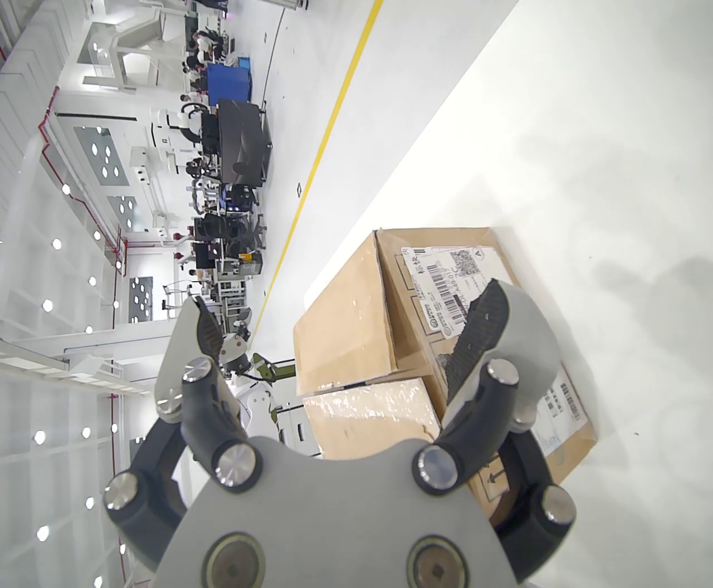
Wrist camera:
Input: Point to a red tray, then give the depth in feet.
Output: I can't see the red tray here.
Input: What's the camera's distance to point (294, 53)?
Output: Maybe 8.0 ft.
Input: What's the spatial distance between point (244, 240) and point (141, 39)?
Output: Approximately 12.9 ft.
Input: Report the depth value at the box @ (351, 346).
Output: 0.9 ft from the camera.
